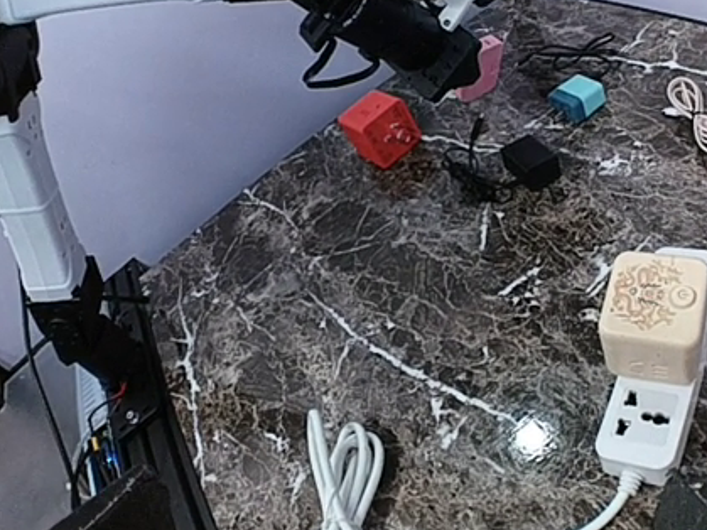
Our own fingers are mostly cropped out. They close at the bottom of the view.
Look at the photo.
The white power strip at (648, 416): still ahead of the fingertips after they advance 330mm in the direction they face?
No
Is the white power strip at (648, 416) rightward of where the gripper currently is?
Yes
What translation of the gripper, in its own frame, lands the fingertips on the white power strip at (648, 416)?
Right: 136mm, then down: 149mm, then forward: 164mm
